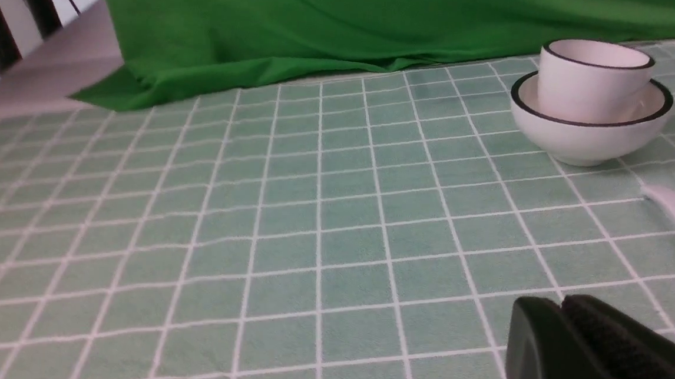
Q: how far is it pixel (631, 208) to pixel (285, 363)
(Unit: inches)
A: 10.1
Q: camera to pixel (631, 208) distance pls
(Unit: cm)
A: 36.5
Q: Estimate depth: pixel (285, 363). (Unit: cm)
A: 29.4
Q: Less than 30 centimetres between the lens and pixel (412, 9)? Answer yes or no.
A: no
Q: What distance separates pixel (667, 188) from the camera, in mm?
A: 362
